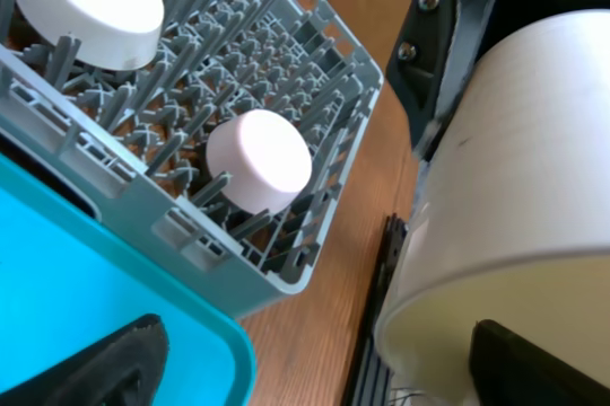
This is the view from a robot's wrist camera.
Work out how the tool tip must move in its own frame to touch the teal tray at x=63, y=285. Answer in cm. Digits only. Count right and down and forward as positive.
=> [-20.2, 11.3, 15.8]
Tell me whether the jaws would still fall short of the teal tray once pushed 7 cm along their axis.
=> yes
